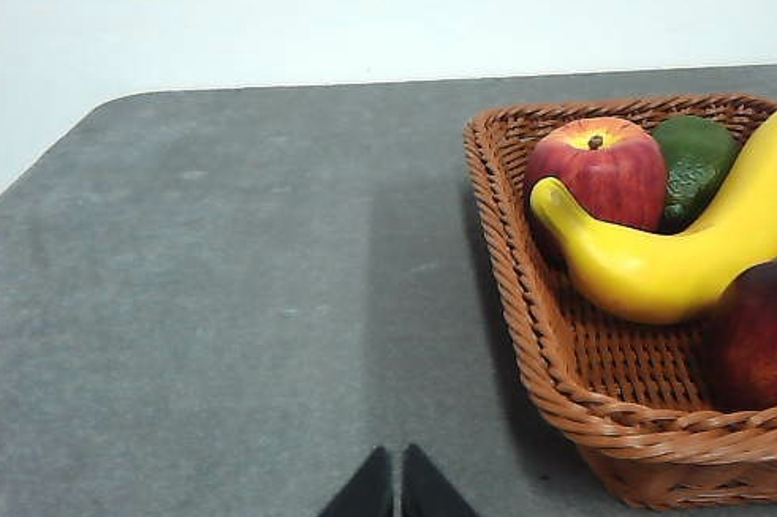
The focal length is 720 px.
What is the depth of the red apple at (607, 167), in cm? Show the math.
Physical size ~ 6.5 cm
Edge pixels: (534, 149), (666, 182)
Size in the image = sqrt((666 - 534)**2 + (182 - 149)**2) = 136 px
Depth = focal length * physical size / size in the image = 720 * 6.5 / 136 = 34.4 cm
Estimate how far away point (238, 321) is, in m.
0.362
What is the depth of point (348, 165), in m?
0.527
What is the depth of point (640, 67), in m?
0.696
